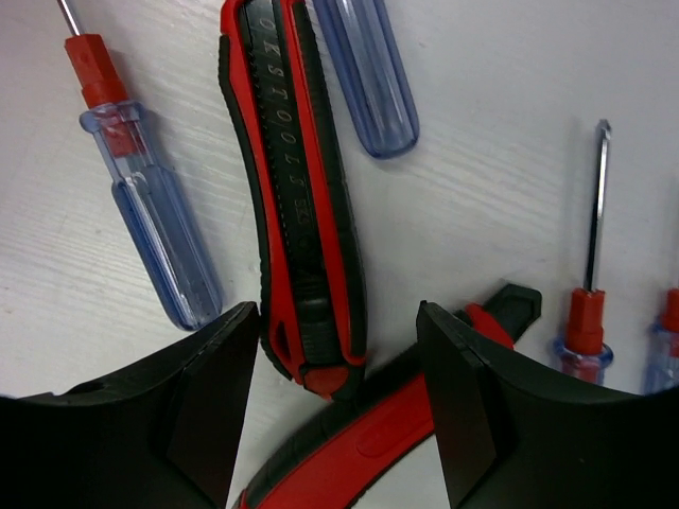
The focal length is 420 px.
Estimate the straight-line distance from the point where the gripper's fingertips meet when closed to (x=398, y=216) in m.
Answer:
0.042

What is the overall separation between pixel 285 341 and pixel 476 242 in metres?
0.081

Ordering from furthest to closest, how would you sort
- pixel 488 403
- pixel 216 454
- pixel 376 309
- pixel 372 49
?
pixel 376 309
pixel 372 49
pixel 216 454
pixel 488 403

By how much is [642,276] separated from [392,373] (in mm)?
106

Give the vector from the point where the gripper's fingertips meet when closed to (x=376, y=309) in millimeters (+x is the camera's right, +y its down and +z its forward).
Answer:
(16, 1, 17)

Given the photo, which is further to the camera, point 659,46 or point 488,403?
point 659,46

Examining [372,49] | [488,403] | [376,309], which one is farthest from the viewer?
[376,309]

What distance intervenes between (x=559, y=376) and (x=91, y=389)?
3.36 inches

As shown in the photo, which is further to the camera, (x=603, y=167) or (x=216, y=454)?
(x=603, y=167)

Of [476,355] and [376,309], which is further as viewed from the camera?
[376,309]

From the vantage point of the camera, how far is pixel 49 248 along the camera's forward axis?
15.9cm

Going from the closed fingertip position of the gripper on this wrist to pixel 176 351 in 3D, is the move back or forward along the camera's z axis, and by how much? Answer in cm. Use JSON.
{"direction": "back", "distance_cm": 5.3}

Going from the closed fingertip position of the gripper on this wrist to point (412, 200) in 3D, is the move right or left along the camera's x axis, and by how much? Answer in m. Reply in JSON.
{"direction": "right", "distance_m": 0.028}

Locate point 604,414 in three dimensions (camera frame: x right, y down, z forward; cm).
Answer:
(2.8, 1.7, 4.3)

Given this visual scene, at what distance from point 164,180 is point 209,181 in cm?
1.5

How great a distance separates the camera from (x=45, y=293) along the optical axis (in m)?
0.164

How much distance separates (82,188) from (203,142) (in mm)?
49

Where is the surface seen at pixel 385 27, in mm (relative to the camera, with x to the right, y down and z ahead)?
(16, -72, 133)

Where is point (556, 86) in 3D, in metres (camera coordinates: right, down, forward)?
(0.078, -0.059, 0.145)

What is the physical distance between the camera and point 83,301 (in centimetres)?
16.5

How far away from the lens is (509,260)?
0.161 meters

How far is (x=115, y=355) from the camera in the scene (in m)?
0.170

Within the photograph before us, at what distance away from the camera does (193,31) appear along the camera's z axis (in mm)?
140

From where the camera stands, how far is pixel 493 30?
0.462 ft

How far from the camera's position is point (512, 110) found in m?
0.147

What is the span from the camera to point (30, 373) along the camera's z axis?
0.566ft

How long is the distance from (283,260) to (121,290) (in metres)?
0.071
